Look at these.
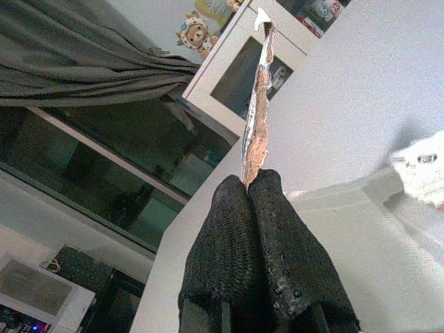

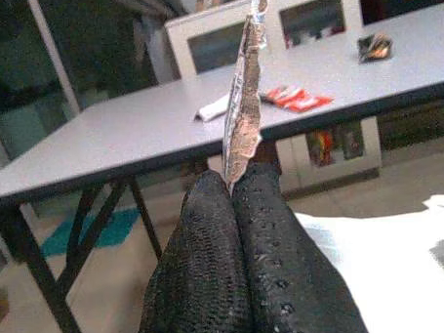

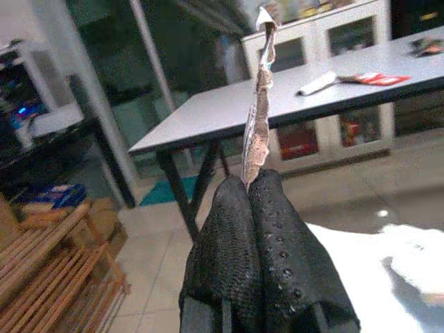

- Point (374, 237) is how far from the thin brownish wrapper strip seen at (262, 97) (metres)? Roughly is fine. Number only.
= 0.13
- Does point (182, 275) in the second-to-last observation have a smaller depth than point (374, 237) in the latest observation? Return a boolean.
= True
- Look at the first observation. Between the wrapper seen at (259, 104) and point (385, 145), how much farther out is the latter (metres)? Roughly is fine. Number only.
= 0.12
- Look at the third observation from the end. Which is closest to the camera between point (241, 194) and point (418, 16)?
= point (241, 194)
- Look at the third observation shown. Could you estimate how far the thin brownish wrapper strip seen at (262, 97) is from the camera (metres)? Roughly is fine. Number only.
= 0.10
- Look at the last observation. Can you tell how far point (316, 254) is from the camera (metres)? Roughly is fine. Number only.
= 0.06
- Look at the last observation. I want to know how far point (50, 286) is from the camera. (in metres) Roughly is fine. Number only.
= 0.93
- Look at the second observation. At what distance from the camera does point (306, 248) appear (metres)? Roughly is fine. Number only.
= 0.07
